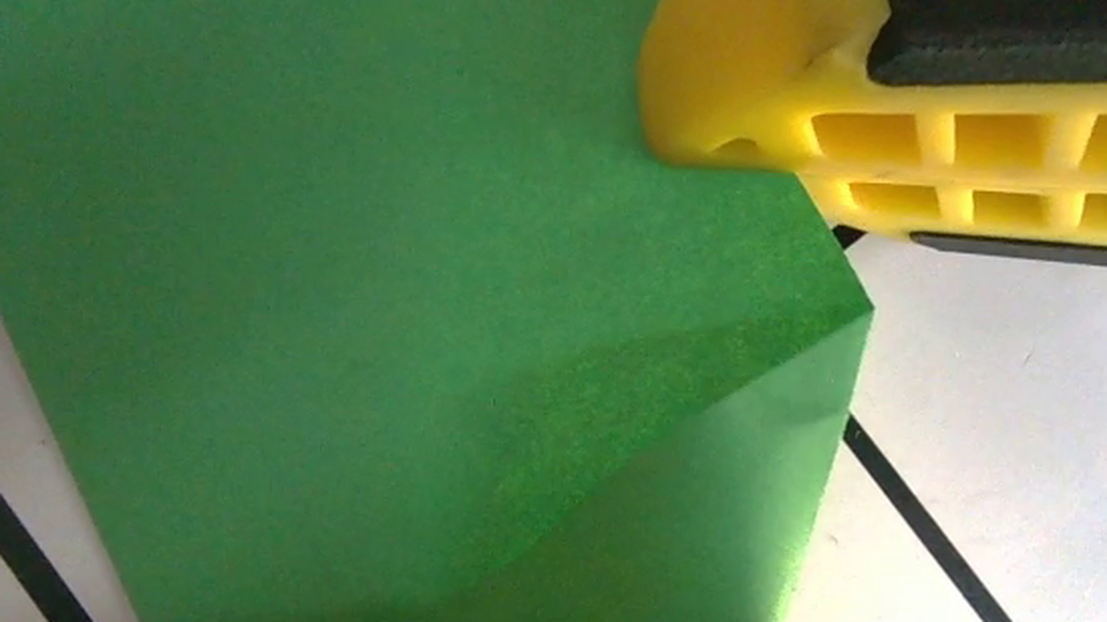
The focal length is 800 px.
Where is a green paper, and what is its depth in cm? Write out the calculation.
Position in the image: (399, 363)
Edge pixels: (35, 382), (852, 382)
Size in pixels = 852 - 35 = 817 px
True size ≈ 11.2 cm
Distance = focal length × true size / size in pixels = 800 × 11.2 / 817 = 11.0 cm
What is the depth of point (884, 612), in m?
0.119
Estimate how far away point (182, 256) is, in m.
0.105
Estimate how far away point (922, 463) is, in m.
0.125
